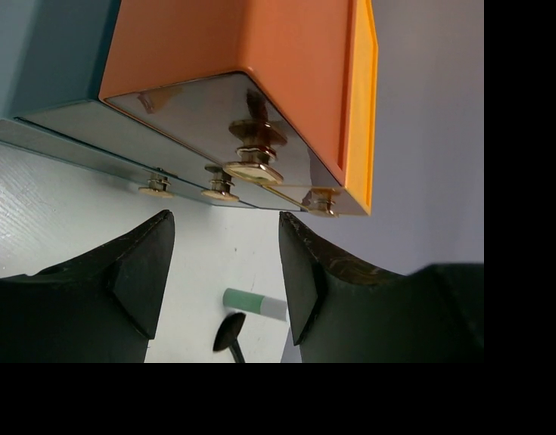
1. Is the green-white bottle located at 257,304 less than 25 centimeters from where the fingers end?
No.
